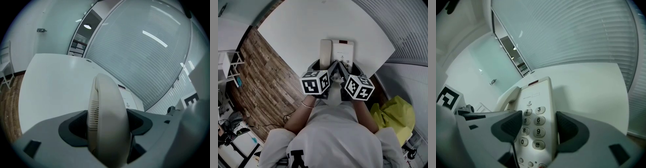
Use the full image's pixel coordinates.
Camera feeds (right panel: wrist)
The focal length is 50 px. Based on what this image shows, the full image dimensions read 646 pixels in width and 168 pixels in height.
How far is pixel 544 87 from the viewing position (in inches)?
4.82

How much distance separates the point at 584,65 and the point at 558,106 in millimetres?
261

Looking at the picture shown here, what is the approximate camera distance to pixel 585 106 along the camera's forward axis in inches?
4.39

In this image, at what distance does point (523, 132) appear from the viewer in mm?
77

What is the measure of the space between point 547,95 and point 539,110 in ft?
0.107

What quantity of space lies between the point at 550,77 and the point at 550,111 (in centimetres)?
24.9

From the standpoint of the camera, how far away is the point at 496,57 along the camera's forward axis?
116.2cm

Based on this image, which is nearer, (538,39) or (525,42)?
(538,39)

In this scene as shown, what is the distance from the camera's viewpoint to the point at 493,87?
4.029 ft

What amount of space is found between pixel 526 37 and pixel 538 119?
0.672 metres

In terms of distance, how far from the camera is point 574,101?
0.137 metres

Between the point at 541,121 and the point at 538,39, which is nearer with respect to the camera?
the point at 541,121

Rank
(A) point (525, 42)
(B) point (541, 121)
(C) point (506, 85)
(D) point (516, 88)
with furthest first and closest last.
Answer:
(C) point (506, 85), (A) point (525, 42), (D) point (516, 88), (B) point (541, 121)

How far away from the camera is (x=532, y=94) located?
0.404 feet

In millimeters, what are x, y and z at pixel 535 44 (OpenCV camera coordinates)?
(-54, -383, 464)

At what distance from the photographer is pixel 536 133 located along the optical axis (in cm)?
7.0

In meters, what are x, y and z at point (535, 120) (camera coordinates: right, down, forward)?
(-0.010, 0.066, 0.088)

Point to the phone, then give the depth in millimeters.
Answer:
(535, 125), 82 millimeters
